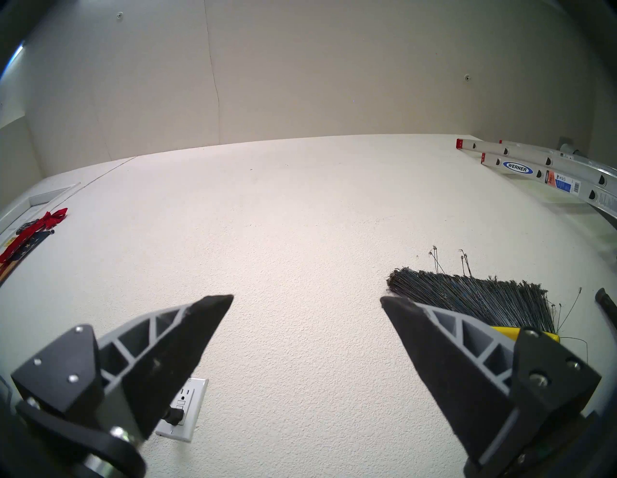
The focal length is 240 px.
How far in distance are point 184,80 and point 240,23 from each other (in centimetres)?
61.9

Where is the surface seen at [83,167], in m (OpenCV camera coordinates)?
(-2.372, -0.749, 2.081)

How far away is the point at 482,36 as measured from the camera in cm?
134.5

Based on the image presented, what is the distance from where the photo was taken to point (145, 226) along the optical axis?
2.911ft

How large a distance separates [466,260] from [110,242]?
121.0 centimetres

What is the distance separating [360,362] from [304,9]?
6.757 feet

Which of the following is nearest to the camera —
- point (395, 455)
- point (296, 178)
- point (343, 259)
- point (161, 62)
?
point (395, 455)

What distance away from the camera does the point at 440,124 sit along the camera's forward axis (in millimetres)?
1785

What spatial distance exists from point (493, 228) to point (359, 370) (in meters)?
0.680

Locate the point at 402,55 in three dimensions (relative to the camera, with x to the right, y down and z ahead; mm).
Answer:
(713, -1339, 1521)

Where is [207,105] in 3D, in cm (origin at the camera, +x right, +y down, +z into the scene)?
(-79.6, -106.8, 177.9)

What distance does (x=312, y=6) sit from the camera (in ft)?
4.470

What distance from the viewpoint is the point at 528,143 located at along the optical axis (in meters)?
1.772

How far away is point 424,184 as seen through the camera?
1.014m

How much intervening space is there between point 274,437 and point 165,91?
2.316 m

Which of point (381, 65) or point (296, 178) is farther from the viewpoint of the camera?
point (381, 65)

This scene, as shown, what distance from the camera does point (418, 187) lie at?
995 millimetres

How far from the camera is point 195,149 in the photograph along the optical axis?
190.4cm

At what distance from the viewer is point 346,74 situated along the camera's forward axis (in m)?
1.625

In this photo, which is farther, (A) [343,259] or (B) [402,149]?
(B) [402,149]

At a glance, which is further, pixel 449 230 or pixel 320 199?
pixel 320 199

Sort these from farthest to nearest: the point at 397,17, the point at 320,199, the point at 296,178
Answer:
the point at 397,17 > the point at 296,178 > the point at 320,199

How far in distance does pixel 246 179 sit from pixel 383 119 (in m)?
1.277
